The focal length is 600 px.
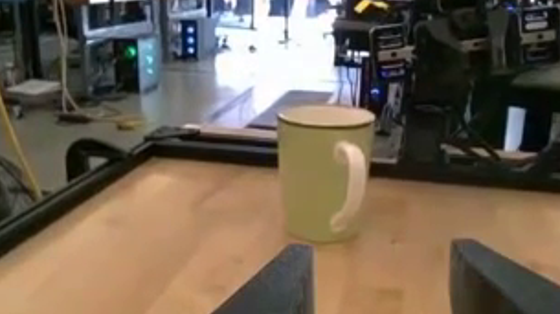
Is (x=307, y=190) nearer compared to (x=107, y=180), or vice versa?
(x=307, y=190)

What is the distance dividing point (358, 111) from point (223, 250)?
18.7cm

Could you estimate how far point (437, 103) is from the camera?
0.73 m

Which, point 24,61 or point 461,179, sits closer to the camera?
point 461,179

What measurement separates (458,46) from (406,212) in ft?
0.64

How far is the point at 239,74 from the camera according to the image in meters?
5.17

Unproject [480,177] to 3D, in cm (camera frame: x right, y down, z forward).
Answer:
(25.6, 2.6, 74.3)

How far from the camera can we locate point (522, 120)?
122.7 cm

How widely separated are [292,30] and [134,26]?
134.6 cm

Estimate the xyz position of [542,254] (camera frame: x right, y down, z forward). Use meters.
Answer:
(0.253, 0.094, 0.554)

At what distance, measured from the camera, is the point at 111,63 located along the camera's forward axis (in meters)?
4.85

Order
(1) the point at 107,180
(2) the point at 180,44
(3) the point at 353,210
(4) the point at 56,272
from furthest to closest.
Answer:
(2) the point at 180,44 → (1) the point at 107,180 → (3) the point at 353,210 → (4) the point at 56,272

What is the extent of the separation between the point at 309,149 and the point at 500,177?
1.052 feet

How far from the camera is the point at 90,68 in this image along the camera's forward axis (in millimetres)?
4623

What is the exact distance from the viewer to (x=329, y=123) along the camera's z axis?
0.54 metres

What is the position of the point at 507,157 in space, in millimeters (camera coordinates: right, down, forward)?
(332, 0, 842)

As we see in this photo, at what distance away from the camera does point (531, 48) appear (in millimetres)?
573

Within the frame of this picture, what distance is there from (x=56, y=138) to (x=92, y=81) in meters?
0.91

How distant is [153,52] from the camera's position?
15.978ft

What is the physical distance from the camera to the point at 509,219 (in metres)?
0.64

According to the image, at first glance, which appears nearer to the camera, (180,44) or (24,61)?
(24,61)

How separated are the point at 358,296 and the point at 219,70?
4.91 meters

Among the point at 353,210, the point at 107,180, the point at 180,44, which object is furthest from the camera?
the point at 180,44
